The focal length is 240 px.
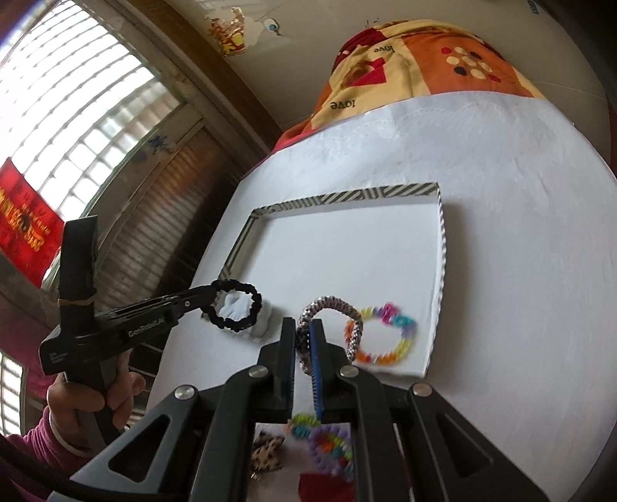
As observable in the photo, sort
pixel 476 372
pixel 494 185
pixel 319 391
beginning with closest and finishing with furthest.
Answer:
pixel 319 391
pixel 476 372
pixel 494 185

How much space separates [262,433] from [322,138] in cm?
49.6

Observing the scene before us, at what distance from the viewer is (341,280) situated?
0.961 feet

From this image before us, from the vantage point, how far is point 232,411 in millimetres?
55

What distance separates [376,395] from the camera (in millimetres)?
61

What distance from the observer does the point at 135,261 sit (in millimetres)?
476

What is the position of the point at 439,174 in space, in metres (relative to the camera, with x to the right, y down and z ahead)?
(0.206, -0.131, 0.283)

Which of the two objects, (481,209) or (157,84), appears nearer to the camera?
(481,209)

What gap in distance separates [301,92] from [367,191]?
581 millimetres

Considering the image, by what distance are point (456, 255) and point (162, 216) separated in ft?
2.04

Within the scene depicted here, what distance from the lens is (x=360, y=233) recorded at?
0.32 m

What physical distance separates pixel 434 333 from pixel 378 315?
7.7 centimetres

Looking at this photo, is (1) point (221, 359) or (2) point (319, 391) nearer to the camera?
(2) point (319, 391)

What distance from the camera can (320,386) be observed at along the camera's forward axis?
0.07 m

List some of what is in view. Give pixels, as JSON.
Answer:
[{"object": "pink-grey braided hair tie", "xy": [355, 328]}]

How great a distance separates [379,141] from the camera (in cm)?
34.5

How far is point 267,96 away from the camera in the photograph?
0.69 metres

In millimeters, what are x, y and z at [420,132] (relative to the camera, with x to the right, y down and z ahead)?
(196, -211, 300)
